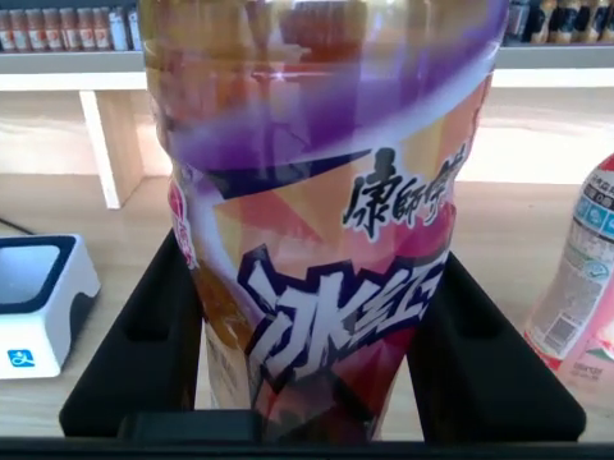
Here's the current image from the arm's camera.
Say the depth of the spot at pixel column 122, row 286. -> 40cm
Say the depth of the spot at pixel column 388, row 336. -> 9cm
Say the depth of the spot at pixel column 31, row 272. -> 32cm
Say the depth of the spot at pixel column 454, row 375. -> 8cm
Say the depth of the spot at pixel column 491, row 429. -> 7cm
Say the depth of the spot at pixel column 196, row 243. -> 8cm
